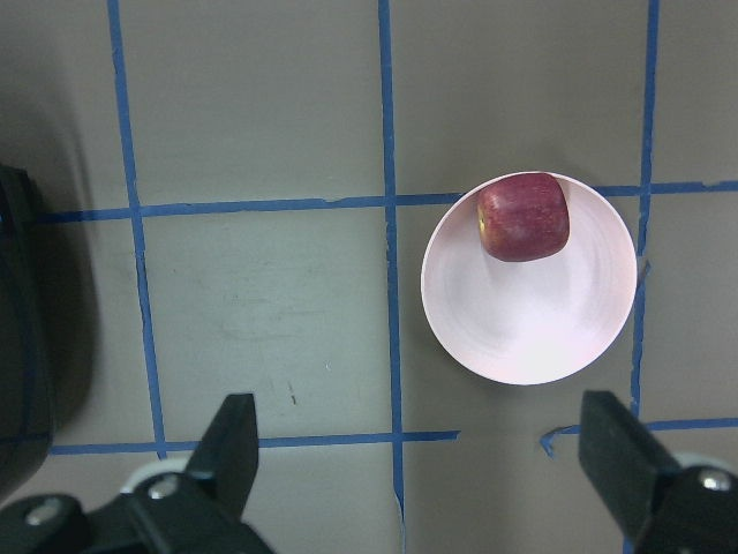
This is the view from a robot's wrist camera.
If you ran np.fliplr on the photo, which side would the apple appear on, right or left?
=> Left
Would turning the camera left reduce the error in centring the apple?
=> No
